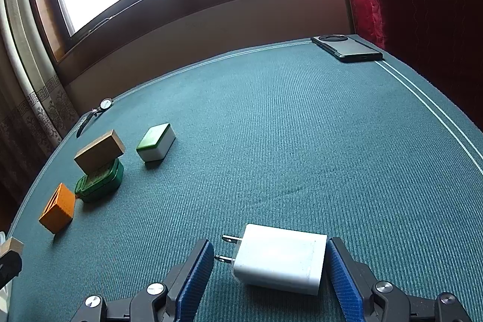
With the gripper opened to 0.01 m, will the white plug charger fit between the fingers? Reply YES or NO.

NO

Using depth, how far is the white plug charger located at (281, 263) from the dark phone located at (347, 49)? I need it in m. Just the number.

0.356

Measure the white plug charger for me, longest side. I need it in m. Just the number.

0.043

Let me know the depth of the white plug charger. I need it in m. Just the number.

0.103

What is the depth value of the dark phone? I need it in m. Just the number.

0.318

